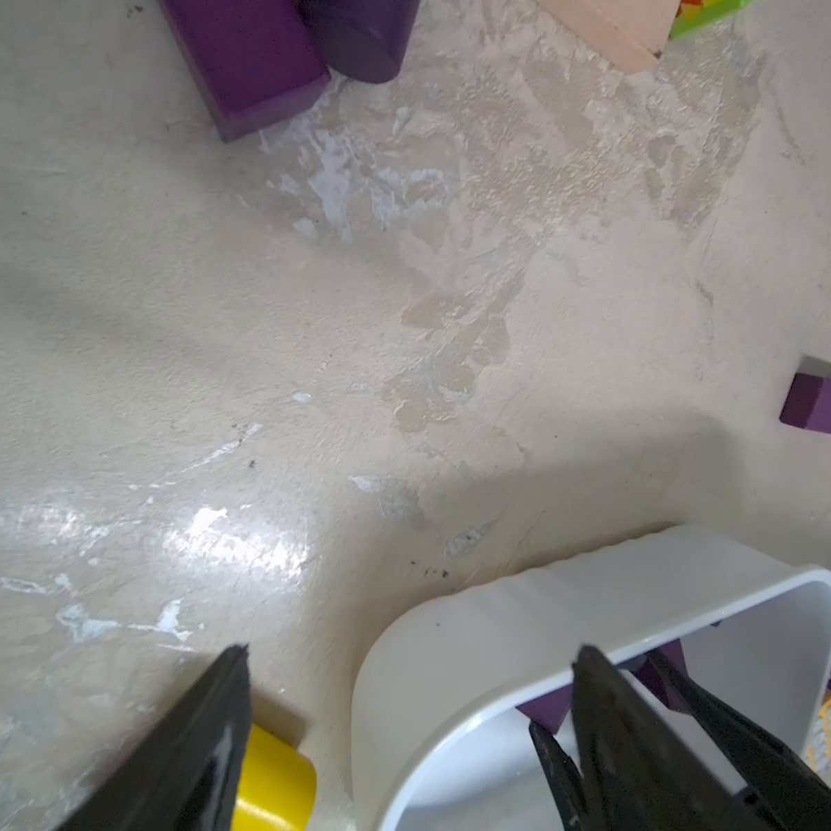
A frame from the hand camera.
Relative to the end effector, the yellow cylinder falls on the left.
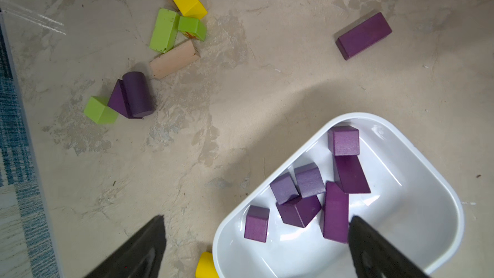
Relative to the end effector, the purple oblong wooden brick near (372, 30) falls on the right.
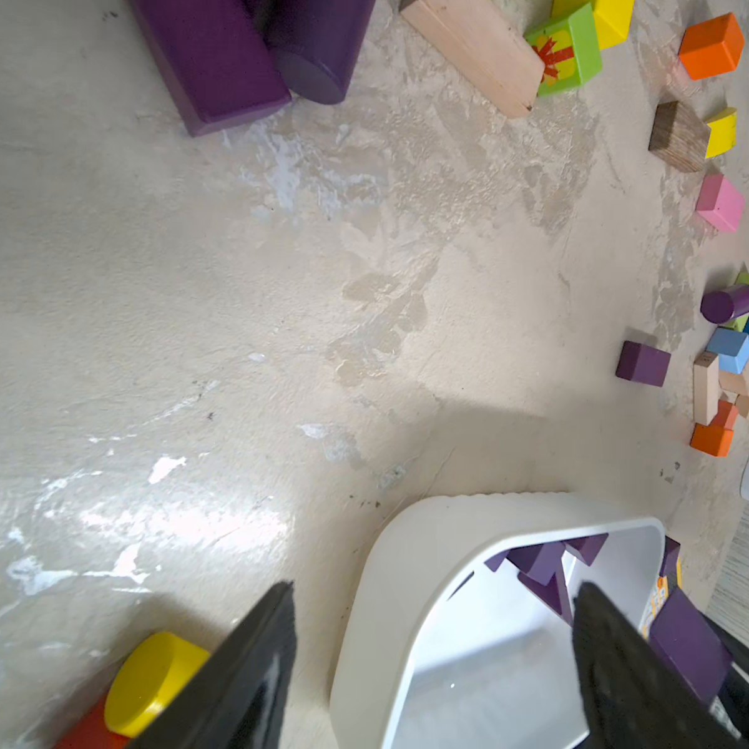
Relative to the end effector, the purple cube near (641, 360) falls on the right.
